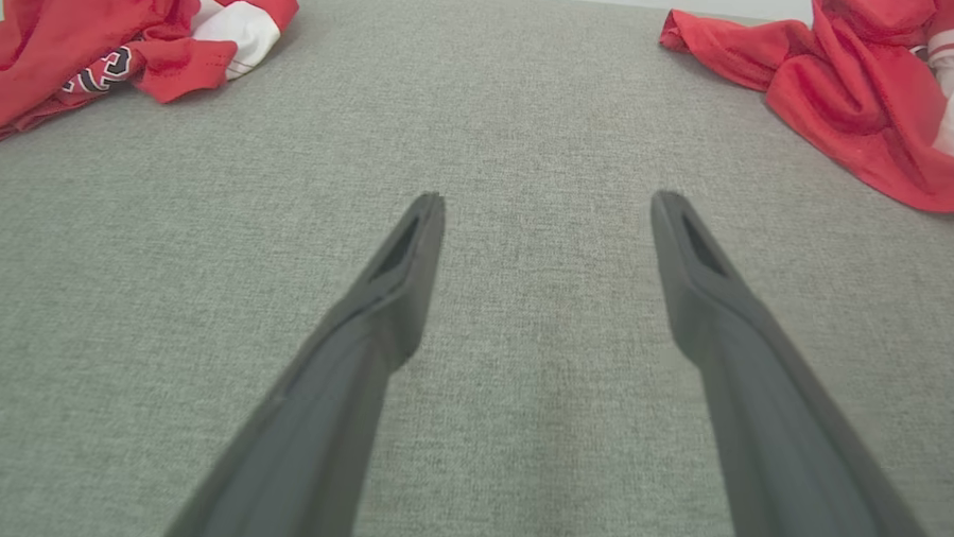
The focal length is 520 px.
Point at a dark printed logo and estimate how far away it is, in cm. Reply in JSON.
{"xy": [117, 65], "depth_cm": 26.9}
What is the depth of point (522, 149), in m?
0.263
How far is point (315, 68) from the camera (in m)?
0.314
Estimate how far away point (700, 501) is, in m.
0.160
